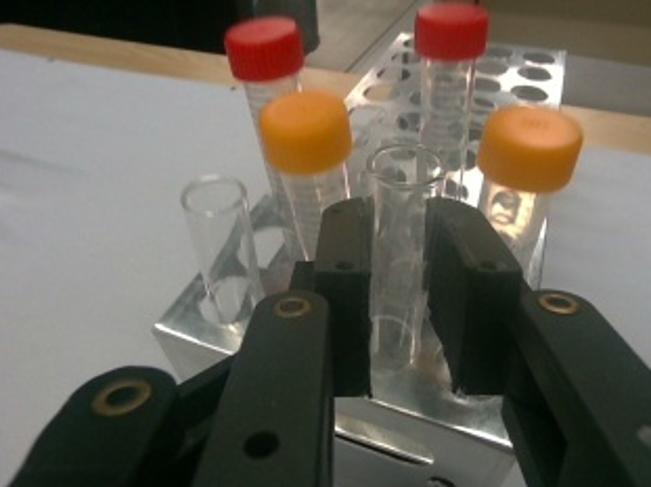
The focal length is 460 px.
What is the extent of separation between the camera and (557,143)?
0.291 feet

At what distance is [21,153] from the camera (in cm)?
33.9

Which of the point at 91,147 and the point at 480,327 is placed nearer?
the point at 480,327

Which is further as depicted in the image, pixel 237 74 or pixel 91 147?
pixel 91 147

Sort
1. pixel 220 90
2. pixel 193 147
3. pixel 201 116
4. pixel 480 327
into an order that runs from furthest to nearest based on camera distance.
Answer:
pixel 220 90, pixel 201 116, pixel 193 147, pixel 480 327

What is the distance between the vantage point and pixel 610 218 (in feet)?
0.85

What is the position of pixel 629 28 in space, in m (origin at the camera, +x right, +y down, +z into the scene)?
(0.828, -0.589, 1.163)

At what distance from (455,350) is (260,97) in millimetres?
89

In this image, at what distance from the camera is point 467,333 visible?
8.1 cm

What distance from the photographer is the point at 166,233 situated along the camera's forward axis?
27.0cm

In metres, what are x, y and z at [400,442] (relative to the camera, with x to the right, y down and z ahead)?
(0.021, 0.054, 0.121)

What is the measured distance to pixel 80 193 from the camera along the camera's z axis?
0.30 meters

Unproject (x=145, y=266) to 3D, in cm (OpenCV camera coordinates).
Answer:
(-9.5, 1.2, 25.1)

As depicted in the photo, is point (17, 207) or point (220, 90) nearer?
point (17, 207)

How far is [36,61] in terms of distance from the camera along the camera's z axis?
0.46 meters

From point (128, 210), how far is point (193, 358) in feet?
0.60

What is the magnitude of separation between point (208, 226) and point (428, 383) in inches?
2.48

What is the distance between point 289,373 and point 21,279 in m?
0.24

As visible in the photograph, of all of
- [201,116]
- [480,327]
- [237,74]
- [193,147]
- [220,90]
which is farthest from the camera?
[220,90]

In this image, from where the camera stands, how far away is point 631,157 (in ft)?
0.99

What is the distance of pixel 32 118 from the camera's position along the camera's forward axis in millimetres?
375

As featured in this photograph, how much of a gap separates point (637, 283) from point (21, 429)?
11.44 inches

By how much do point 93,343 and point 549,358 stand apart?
21.0cm
